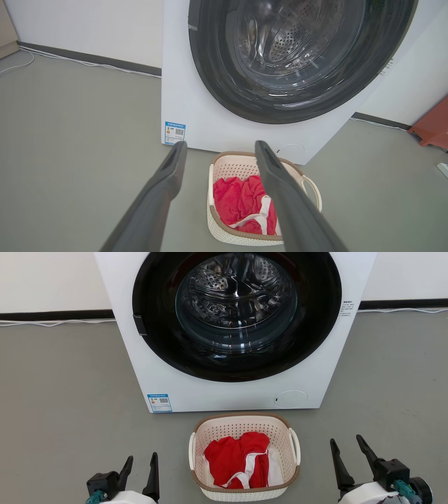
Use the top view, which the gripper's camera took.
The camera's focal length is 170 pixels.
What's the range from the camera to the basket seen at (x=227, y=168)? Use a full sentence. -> The camera is separated from the basket seen at (x=227, y=168) by 587 mm.
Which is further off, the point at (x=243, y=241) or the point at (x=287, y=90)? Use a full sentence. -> As for the point at (x=243, y=241) and the point at (x=287, y=90), the farther away is the point at (x=287, y=90).
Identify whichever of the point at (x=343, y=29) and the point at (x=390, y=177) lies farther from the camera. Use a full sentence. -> Measured from the camera, the farther of the point at (x=343, y=29) and the point at (x=390, y=177) is the point at (x=390, y=177).
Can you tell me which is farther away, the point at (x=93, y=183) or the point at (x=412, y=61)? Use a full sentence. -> Looking at the point at (x=93, y=183) and the point at (x=412, y=61), the one further back is the point at (x=412, y=61).
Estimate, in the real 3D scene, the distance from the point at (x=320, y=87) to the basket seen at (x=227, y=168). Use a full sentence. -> Measured in 3D, the distance from the point at (x=320, y=87) to the basket seen at (x=227, y=168) is 377 mm.
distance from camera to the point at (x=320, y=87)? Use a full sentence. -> From the lens, the point at (x=320, y=87) is about 495 mm away.
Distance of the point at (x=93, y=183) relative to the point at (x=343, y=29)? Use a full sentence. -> The point at (x=93, y=183) lies at a distance from the point at (x=343, y=29) of about 821 mm.
